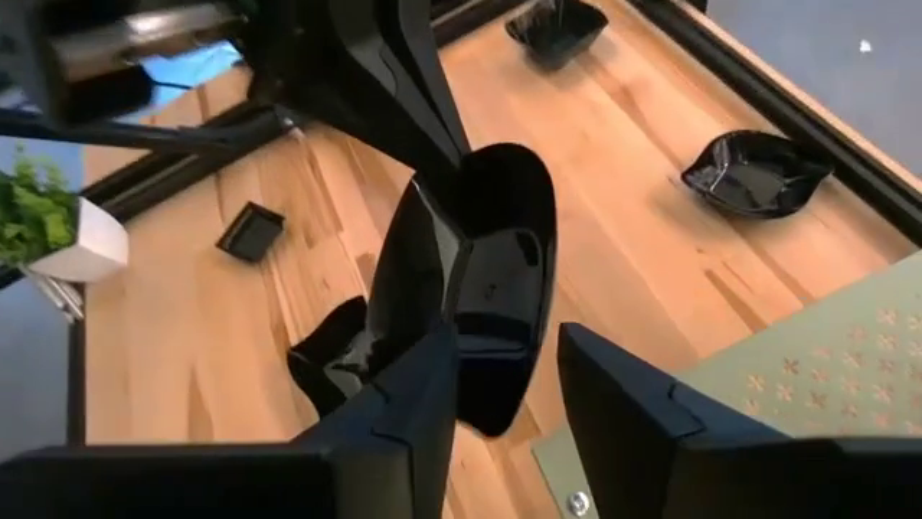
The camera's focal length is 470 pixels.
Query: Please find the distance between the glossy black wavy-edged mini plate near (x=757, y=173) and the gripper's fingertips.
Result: Something like 374 millimeters.
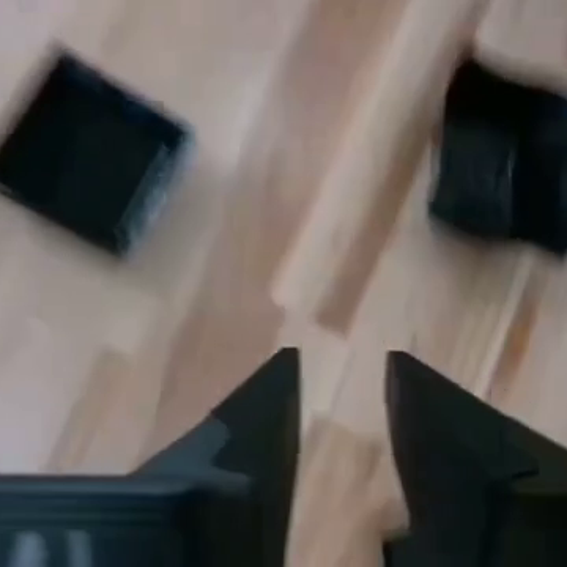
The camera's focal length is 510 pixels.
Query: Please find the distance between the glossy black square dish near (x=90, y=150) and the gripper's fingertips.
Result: Something like 153 millimeters.
